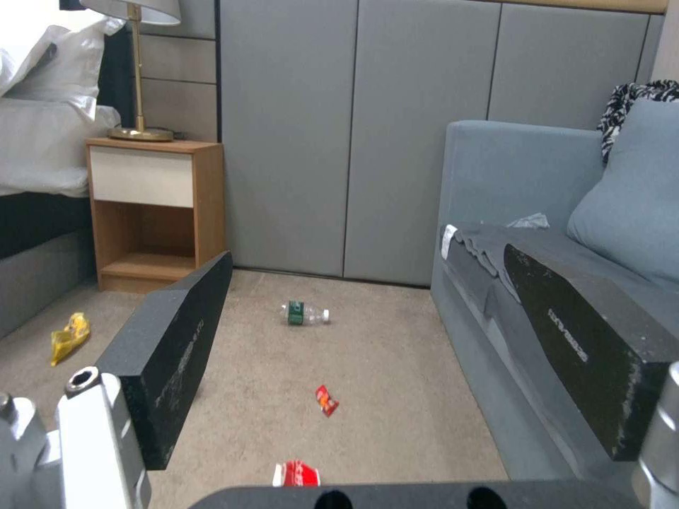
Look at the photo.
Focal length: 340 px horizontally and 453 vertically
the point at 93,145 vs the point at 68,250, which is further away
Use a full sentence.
Ranking the point at 93,145 and the point at 68,250 by depth, the farther comes out as the point at 68,250.
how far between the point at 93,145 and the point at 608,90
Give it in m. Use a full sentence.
From the point at 93,145 to the point at 608,90 it is 1.77 meters.
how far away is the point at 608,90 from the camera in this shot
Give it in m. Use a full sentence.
The camera depth at the point at 608,90 is 1.26 meters.
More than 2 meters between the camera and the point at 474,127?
No.
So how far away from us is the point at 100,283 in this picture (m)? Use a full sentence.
The distance between the lens and the point at 100,283 is 1.32 meters.
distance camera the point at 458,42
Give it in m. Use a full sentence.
The point at 458,42 lies at roughly 1.23 meters from the camera.
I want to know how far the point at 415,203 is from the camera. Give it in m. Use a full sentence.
The estimated depth of the point at 415,203 from the camera is 1.39 meters.
